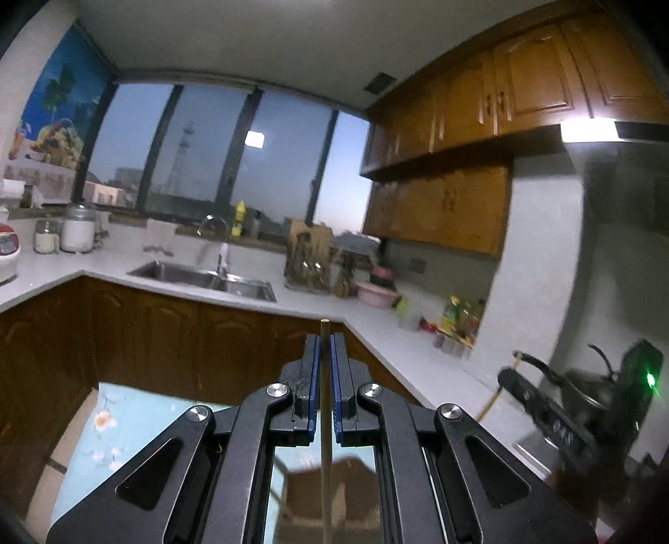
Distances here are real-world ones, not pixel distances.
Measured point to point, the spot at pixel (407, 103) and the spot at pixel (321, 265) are 1.19 m apart.
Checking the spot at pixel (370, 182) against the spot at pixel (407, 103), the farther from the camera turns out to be the spot at pixel (370, 182).
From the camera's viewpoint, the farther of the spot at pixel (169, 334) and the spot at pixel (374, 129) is the spot at pixel (374, 129).
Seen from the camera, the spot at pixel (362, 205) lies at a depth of 2.01 m.
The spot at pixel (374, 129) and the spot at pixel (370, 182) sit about 0.45 m from each other.
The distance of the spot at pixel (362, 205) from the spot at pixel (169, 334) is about 1.65 m.
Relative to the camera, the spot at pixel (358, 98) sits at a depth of 1.64 m.
